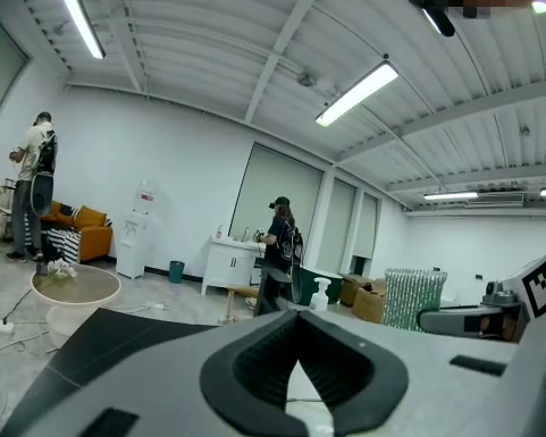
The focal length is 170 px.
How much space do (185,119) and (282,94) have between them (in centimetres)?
165.5

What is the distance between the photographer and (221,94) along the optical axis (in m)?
2.433

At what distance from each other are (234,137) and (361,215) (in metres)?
3.340

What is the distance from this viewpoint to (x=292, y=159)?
3.393m

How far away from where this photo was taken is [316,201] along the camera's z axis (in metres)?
3.579

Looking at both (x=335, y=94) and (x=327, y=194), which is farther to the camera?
(x=327, y=194)

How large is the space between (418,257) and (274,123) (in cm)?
506.5

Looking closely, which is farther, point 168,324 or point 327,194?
point 327,194

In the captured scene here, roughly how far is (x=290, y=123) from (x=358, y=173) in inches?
76.49

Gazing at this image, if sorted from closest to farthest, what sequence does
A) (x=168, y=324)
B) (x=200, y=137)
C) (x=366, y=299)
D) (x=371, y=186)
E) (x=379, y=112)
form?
(x=168, y=324) < (x=379, y=112) < (x=366, y=299) < (x=200, y=137) < (x=371, y=186)

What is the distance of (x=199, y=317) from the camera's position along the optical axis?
1.663 meters

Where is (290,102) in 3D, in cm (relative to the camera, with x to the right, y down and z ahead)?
(21.2, -173.6, 230.2)

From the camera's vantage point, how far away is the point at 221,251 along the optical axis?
2.365 m

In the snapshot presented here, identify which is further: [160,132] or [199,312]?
[160,132]

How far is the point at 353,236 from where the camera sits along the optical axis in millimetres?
3684

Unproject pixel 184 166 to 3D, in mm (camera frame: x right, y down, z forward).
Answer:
(-1435, -843, 2623)

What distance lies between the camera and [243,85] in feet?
7.092

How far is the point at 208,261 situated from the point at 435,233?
5.521 meters

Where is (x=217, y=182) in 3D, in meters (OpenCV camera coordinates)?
(-0.930, -0.606, 2.820)

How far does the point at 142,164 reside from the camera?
237.9 cm

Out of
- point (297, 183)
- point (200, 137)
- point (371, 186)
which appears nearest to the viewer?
point (200, 137)

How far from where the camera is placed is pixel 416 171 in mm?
2885

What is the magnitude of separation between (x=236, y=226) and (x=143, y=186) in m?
1.571
